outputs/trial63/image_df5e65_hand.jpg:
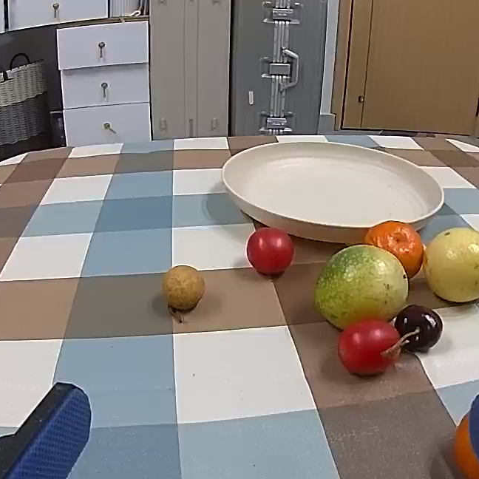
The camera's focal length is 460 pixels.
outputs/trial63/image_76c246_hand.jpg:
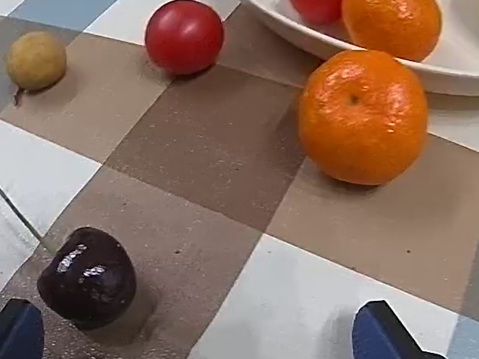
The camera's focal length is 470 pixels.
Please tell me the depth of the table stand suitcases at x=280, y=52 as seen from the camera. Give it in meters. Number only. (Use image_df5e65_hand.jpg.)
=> 1.539
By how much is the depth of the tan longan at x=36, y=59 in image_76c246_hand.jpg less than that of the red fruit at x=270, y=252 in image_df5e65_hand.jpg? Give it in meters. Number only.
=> 0.106
